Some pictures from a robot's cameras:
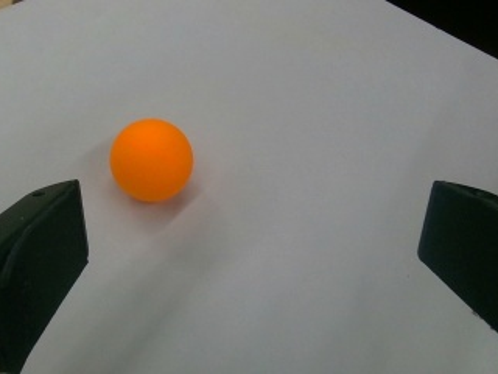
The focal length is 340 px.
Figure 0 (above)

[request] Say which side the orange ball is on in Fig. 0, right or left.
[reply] left
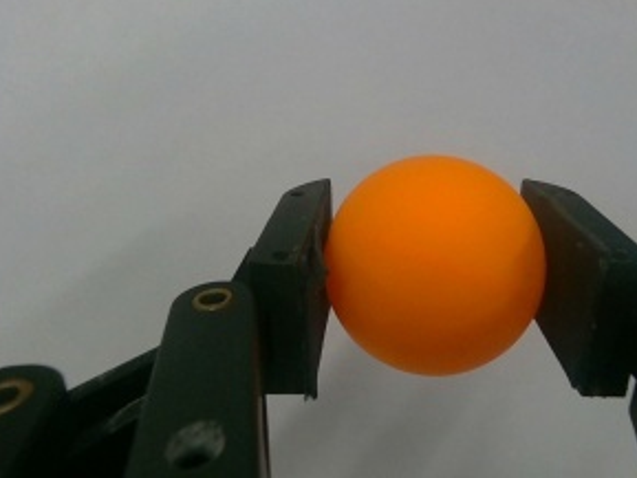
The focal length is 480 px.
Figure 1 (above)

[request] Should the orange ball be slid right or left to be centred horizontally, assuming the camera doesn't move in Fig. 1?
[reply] left
